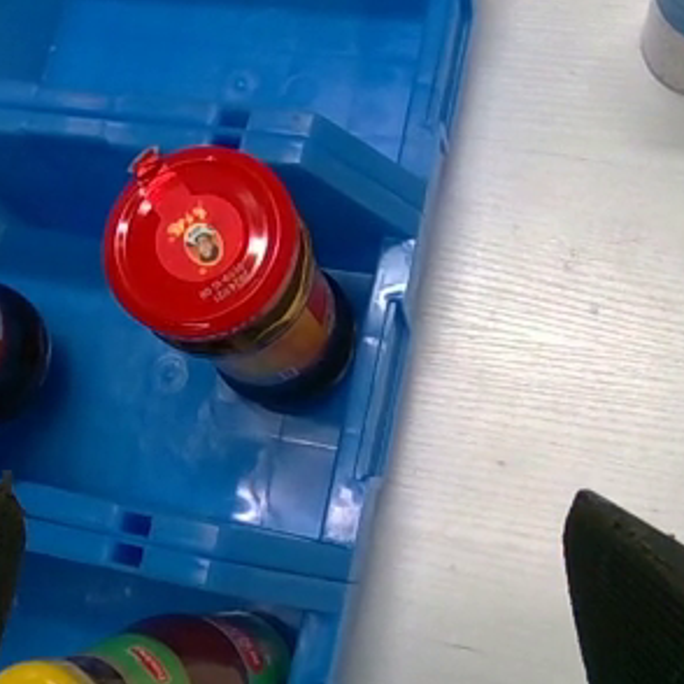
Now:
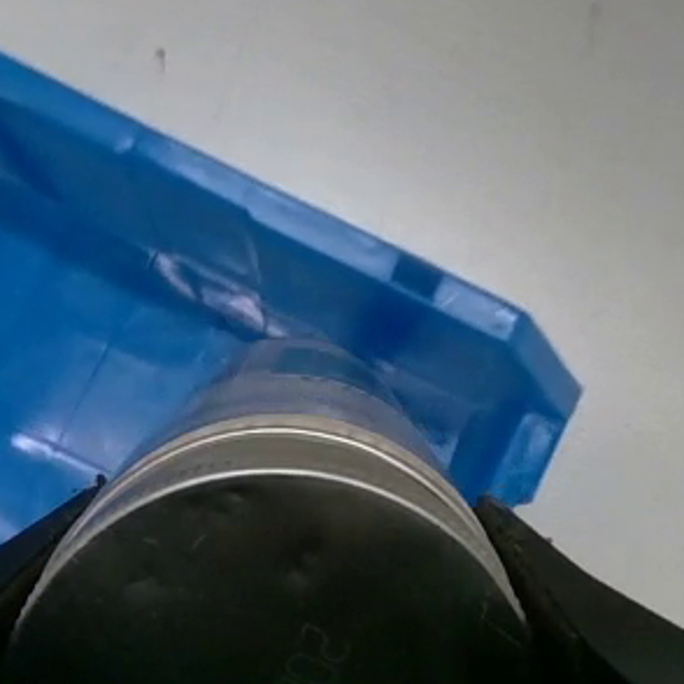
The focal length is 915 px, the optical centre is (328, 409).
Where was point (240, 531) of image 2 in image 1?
moved
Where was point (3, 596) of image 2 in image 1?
on the gripper
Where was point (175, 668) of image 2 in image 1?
moved
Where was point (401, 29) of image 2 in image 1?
out of view
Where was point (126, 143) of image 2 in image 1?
out of view
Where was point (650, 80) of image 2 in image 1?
out of view
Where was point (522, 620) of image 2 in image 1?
on the gripper
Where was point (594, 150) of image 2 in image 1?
out of view
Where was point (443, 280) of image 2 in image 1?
out of view
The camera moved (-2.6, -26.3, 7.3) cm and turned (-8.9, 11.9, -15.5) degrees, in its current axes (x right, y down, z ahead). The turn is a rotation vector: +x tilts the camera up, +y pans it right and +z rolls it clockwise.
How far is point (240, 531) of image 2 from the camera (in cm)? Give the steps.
Same point in image 1: it moved, so can't triangulate
Depth ≈ 8.7 cm
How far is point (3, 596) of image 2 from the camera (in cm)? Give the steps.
Same point in image 1: it moves with the camera, so can't triangulate
Depth ≈ 9.8 cm
